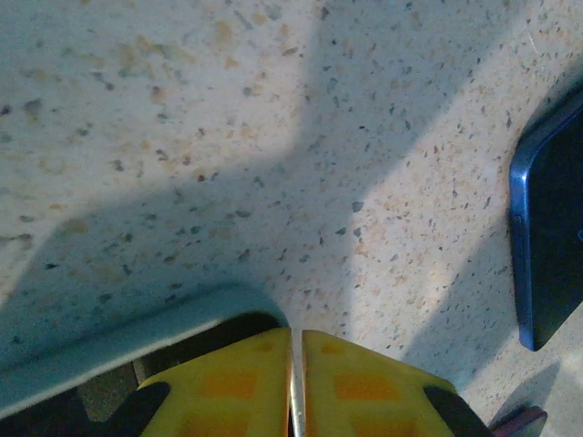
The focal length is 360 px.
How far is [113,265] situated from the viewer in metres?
0.077

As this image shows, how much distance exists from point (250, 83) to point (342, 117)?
1.10 inches

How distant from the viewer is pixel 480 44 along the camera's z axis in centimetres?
11.5

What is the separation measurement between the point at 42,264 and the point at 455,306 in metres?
0.156

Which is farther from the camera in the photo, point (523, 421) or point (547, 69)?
point (523, 421)

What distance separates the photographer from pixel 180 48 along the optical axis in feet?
0.231

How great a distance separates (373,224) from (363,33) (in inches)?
2.20

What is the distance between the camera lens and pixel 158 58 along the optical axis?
69mm

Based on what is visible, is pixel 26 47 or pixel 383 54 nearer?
pixel 26 47

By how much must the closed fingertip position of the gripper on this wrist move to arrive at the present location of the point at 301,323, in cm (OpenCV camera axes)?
(0.2, -0.1, 1.9)

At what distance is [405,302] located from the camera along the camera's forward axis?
0.453ft

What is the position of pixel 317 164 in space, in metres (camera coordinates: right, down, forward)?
(0.007, -0.015, 0.096)

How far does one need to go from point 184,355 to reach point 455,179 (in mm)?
108

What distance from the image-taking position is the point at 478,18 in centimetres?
11.1

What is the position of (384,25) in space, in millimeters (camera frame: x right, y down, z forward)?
(25, -51, 94)

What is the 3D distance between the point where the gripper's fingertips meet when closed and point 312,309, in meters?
0.021

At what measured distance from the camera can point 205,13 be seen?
0.071 meters

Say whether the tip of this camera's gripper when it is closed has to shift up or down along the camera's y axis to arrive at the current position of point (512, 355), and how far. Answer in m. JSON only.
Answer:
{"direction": "down", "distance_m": 0.050}

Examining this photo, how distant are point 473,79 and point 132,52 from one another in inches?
4.19

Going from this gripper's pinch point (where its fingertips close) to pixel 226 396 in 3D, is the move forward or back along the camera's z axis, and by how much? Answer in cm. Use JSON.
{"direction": "back", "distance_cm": 3.3}

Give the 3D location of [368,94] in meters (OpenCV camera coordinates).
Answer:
(0.021, -0.034, 0.098)

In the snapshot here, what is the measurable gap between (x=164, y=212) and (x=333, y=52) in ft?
0.187

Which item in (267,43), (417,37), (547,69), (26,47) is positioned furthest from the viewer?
(547,69)

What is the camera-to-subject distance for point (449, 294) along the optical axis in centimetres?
15.4

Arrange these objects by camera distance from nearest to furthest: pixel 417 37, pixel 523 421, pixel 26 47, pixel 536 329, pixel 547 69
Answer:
pixel 26 47 < pixel 417 37 < pixel 547 69 < pixel 536 329 < pixel 523 421

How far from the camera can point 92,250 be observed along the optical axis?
7.4cm

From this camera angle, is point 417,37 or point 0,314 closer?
point 0,314
